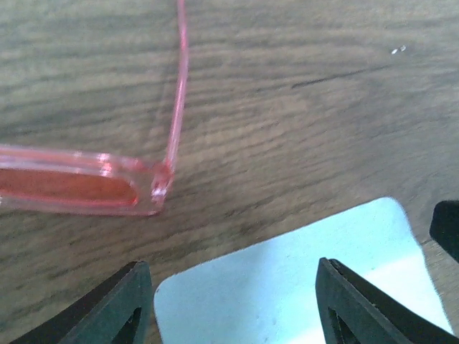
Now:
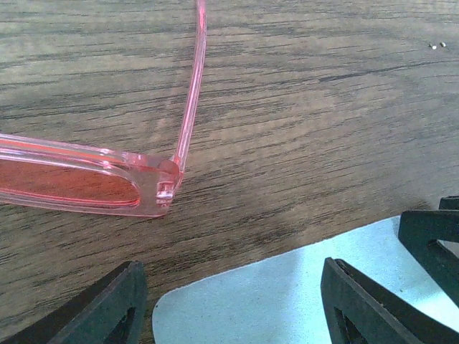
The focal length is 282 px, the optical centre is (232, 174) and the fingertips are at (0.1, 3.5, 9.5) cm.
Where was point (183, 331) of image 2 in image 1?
[181, 311]
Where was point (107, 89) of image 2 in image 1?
[103, 105]
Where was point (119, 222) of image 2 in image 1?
[120, 219]
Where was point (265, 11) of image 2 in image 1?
[241, 27]
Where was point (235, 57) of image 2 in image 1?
[216, 70]
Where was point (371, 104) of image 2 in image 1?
[339, 105]
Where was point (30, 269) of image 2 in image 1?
[45, 264]
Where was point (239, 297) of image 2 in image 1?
[229, 281]
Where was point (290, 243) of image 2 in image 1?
[271, 231]
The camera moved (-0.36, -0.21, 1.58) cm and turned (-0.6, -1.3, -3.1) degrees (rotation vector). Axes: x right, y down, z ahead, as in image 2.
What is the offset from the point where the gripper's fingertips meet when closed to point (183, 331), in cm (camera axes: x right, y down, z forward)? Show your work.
Match in image 1: (181, 311)
Lens distortion: small
Corrected for the turn = (181, 311) rotated by (0.6, 1.3, 3.1) degrees = (181, 304)
Shift in y = 304 - 331 = -27 px
Pixels from centre = 304 - 174 = 130 px
Depth = (focal length * move down - pixels from centre * move ahead) / shift = (282 * (-0.21) - 130 * 1.58) / (-27) = (-59.22 - 205.4) / (-27) = -264.62 / (-27) = 9.8 cm
Right of the camera = (x - centre x) * depth / focal length = (183 - 232) * 9.8 / 282 = -1.7 cm
Down from the camera = (y - centre y) * depth / focal length = (331 - 174) * 9.8 / 282 = 5.5 cm
From the fingertips = (right, down, depth) - fingertips = (-1.7, 5.5, 9.8) - (0.1, 3.5, 9.5) = (-1.8, 2.0, 0.3) cm
Is that point where the fingertips would close? no
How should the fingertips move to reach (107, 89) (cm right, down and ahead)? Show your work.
Match in image 1: (103, 105)
Lens distortion: small
Corrected for the turn = (103, 105) rotated by (0.6, 1.3, 3.1) degrees = (114, 96)
Shift in x = 114 - 107 = 7 px, too small to triangulate
Estimated depth ~ 10.9 cm
Right of the camera = (x - centre x) * depth / focal length = (107 - 232) * 10.9 / 282 = -4.8 cm
Down from the camera = (y - centre y) * depth / focal length = (89 - 174) * 10.9 / 282 = -3.3 cm
From the fingertips = (right, down, depth) - fingertips = (-4.8, -3.3, 10.9) - (0.1, 3.5, 9.5) = (-4.9, -6.8, 1.4) cm
Is that point where the fingertips would close? no
